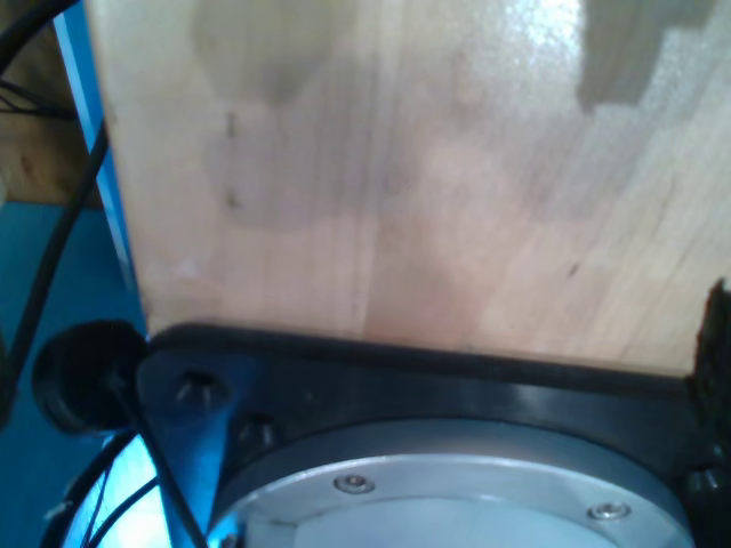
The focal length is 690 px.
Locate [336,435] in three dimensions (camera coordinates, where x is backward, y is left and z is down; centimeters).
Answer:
(-14.1, 0.5, 3.2)

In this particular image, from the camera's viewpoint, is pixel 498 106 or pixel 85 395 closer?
pixel 498 106

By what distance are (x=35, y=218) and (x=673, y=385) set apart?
1.334 metres

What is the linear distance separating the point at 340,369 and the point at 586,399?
0.157 ft

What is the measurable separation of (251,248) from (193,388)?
3.8 cm

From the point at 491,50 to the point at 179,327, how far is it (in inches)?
3.14

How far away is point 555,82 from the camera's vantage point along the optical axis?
3.79 inches

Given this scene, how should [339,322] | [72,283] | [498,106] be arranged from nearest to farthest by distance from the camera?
[498,106]
[339,322]
[72,283]

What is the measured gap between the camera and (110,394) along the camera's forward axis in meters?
0.148

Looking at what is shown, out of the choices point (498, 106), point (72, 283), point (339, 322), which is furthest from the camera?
point (72, 283)

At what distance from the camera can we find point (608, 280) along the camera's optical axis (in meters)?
0.121

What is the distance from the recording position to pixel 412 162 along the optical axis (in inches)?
4.20

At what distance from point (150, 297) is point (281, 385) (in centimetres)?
3.1

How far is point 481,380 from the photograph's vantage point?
0.134 m

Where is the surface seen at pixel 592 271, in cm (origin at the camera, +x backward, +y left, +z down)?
(-11.9, -3.9, -0.1)

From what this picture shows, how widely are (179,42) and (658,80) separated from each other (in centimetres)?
6.5

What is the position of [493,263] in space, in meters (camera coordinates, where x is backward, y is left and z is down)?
(-0.120, -0.023, -0.003)

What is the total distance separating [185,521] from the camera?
0.484 feet

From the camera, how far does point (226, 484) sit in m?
0.153

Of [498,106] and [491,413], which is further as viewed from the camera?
[491,413]

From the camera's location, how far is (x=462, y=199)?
0.111 metres

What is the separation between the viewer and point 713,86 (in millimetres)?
95
